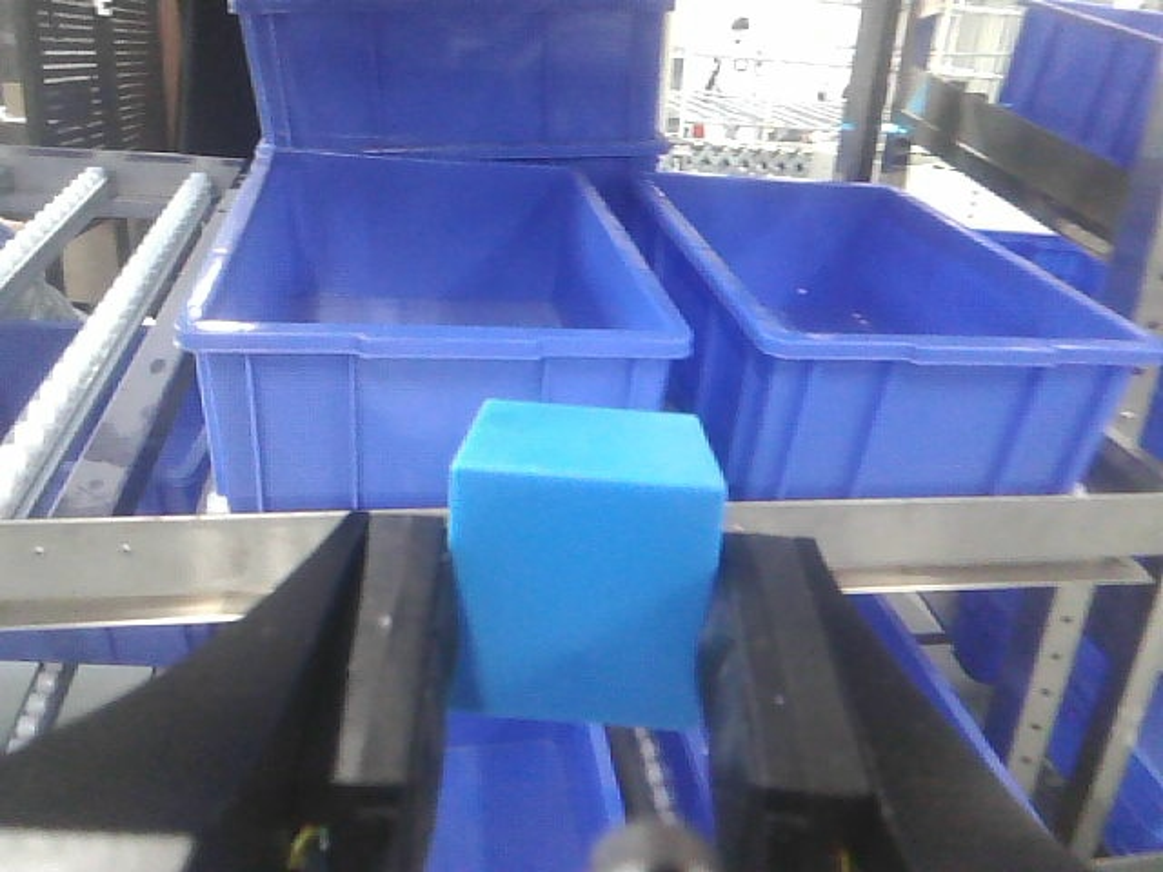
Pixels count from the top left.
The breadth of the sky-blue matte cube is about 3.2 cm.
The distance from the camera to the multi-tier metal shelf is 63.5 cm.
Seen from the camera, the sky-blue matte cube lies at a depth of 10.5 cm.
